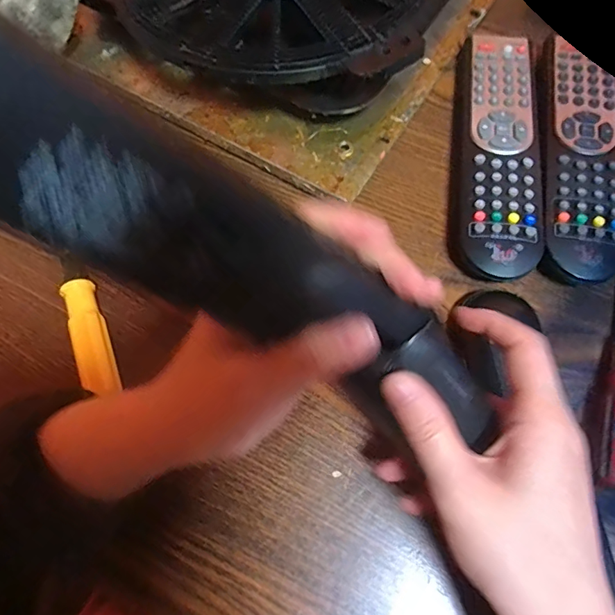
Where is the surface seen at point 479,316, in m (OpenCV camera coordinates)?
(0.083, 0.005, 0.221)

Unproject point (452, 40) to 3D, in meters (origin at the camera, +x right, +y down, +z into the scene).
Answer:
(0.110, -0.204, 0.350)

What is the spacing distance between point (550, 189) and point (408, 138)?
0.330 feet

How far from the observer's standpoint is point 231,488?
0.262 meters

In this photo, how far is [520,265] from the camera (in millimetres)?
272

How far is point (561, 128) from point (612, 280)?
0.105 meters

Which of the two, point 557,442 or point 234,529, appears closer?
point 557,442

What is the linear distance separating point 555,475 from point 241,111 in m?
0.302

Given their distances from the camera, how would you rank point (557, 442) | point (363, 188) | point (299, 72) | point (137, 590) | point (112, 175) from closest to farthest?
point (112, 175) → point (557, 442) → point (137, 590) → point (299, 72) → point (363, 188)

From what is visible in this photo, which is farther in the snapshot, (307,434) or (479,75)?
(479,75)

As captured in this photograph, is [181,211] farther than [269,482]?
No

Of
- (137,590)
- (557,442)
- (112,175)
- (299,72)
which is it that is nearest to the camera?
(112,175)

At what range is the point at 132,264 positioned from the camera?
0.442 feet

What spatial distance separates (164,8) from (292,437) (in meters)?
0.286

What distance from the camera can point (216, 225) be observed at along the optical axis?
134 millimetres

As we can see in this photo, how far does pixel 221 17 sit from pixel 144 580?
1.115ft

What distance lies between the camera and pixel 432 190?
12.44 inches

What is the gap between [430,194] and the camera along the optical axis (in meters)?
0.315

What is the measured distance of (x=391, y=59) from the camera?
275mm

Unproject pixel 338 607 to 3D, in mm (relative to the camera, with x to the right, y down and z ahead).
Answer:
(16, 157, 240)

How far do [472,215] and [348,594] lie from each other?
0.227 meters

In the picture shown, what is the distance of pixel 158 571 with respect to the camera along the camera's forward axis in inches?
9.92

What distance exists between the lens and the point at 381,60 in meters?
0.275
